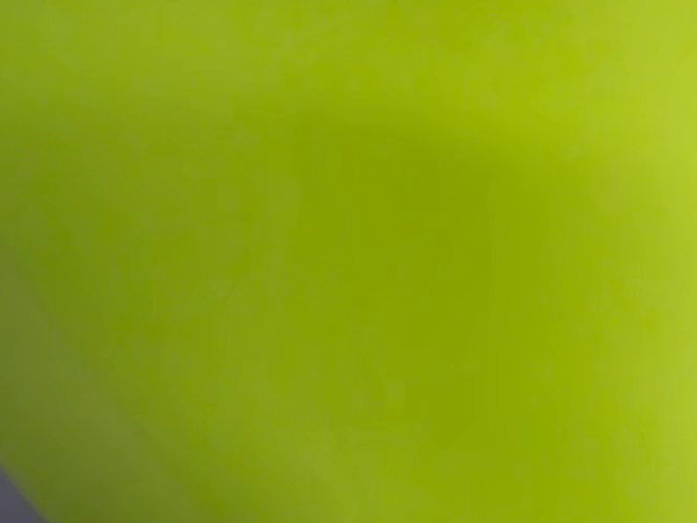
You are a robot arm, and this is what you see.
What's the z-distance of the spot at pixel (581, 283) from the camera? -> 8.1 centimeters
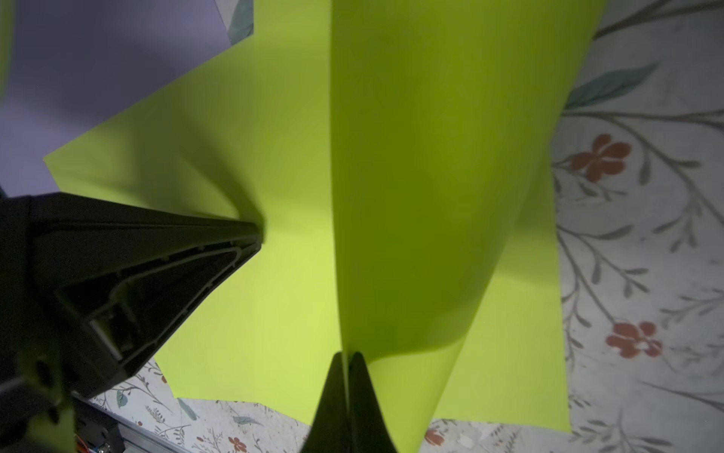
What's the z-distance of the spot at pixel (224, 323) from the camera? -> 18.0 centimeters
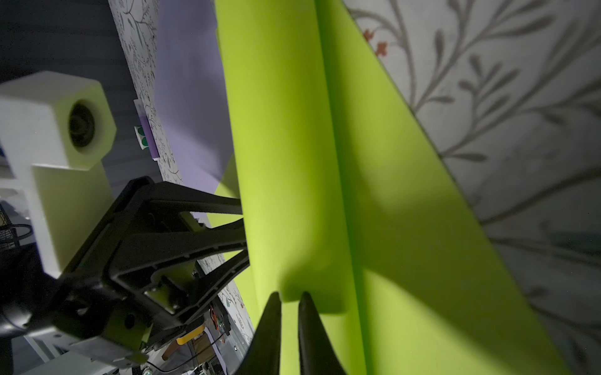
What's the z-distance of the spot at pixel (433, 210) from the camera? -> 6.8 centimeters
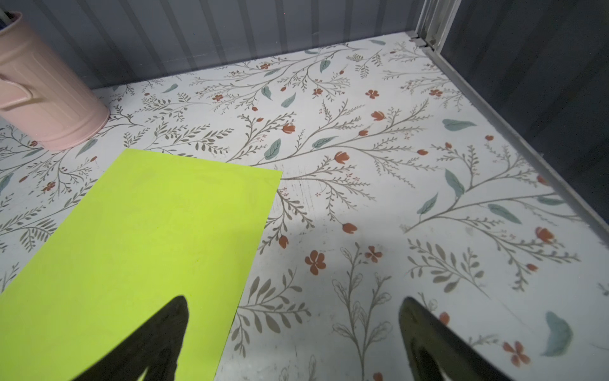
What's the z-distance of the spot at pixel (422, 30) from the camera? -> 39.1 centimeters
